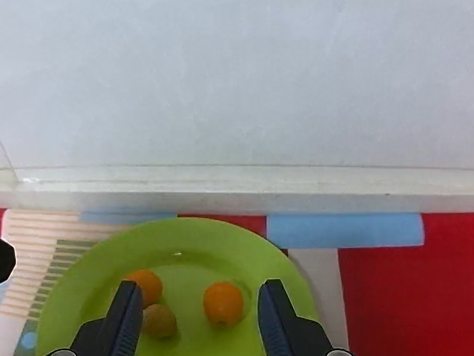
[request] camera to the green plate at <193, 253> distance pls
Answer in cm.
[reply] 32.0 cm.
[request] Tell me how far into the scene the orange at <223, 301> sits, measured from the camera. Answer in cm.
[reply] 26.1 cm.
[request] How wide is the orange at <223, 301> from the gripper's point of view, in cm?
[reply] 3.0 cm.
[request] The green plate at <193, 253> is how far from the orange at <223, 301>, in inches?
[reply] 2.7 in.
